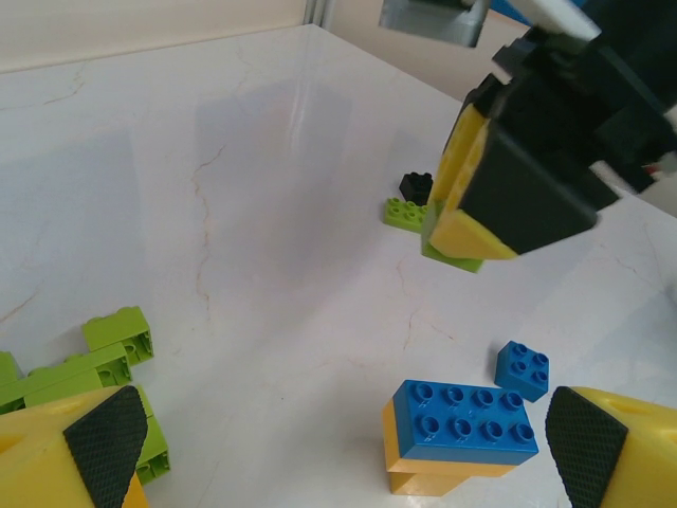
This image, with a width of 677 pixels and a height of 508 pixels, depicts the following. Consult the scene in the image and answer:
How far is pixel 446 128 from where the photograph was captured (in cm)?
58.9

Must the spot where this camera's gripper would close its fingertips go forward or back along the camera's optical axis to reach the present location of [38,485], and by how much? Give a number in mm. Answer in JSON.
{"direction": "back", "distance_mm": 30}

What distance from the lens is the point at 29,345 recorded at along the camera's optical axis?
0.24m

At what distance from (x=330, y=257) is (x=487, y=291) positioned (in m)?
0.14

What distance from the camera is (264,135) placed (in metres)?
0.46

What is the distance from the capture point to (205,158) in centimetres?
40.9

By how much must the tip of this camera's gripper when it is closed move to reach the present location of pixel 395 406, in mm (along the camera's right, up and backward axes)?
(26, -42, -113)

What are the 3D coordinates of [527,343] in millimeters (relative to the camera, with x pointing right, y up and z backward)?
(156, -75, -343)

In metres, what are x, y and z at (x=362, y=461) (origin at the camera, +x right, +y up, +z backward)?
(0.014, -0.124, -0.246)

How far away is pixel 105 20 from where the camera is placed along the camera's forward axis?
0.51m

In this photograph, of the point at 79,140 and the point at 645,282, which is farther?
the point at 645,282

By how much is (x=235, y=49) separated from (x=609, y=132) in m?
0.58

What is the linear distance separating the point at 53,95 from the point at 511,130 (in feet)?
1.50

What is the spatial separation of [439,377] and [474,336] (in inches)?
2.19

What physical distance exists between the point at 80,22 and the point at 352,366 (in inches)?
20.44

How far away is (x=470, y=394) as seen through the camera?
0.20 metres

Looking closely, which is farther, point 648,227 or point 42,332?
point 648,227

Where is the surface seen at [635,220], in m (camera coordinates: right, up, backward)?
(0.385, 0.042, -0.535)

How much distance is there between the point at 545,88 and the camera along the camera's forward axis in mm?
149

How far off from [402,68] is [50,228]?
635 millimetres

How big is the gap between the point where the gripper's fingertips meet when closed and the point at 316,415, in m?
0.18

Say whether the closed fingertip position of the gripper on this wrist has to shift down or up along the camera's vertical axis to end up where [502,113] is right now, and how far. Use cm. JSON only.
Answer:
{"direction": "up", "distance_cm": 8.8}

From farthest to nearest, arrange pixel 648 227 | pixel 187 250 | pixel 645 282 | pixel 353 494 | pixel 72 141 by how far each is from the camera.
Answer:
1. pixel 648 227
2. pixel 645 282
3. pixel 72 141
4. pixel 187 250
5. pixel 353 494

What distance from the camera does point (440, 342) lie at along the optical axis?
12.71 inches

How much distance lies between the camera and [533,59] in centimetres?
16.5

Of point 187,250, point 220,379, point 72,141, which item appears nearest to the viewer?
point 220,379

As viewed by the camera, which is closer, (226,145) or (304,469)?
(304,469)
